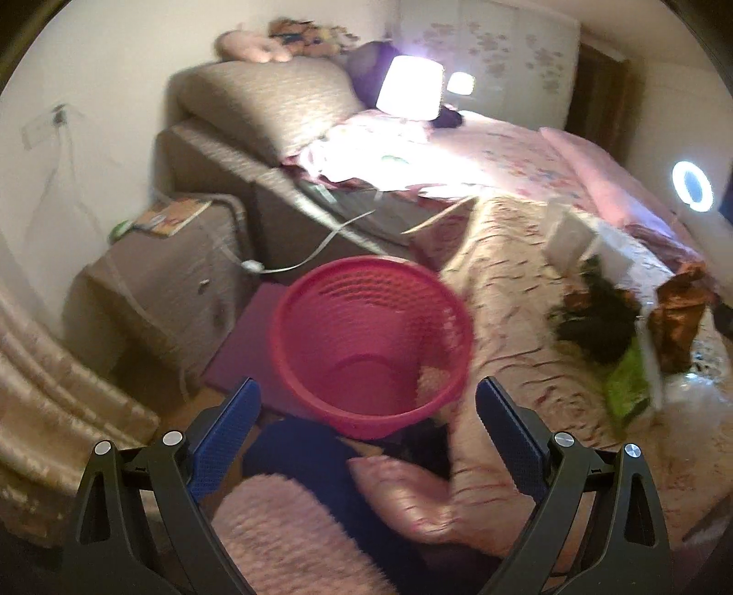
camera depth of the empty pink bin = 44 centimetres
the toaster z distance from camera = Not visible
